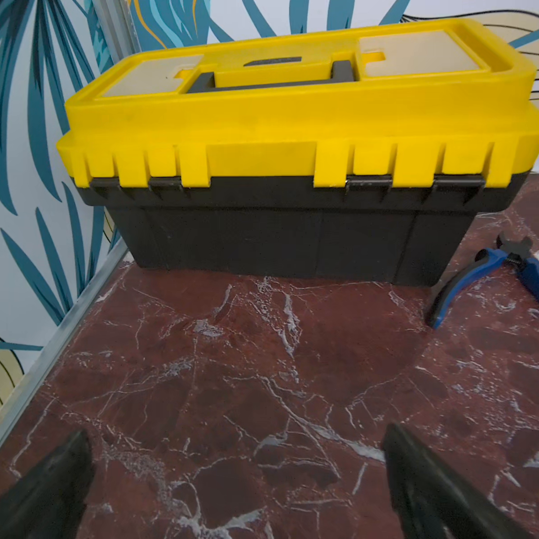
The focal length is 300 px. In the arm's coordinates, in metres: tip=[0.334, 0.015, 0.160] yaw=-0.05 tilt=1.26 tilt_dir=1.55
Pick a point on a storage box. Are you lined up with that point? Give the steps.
Storage box: pixel (311, 154)
Spot straight below the gripper: (253, 521)
Error right in the picture ≈ 0.052 m
Error up in the picture ≈ 0.168 m
Picture right, in the arm's axes = (cos(yaw), sin(yaw)) = (cos(-0.05), sin(-0.05)) = (0.999, -0.050)
Picture up, in the arm's axes = (-sin(yaw), cos(yaw)) = (0.050, 0.999)
Move = error right · picture right + error up · picture up = 0.052 · (0.999, -0.050) + 0.168 · (0.050, 0.999) = (0.060, 0.165) m
Goal = tip + move = (0.334, 0.015) + (0.060, 0.165) = (0.394, 0.180) m
Distance to move = √(0.060² + 0.165²) = 0.176 m
Lined up (within 0.02 m)? 0.176 ≥ 0.02, so no
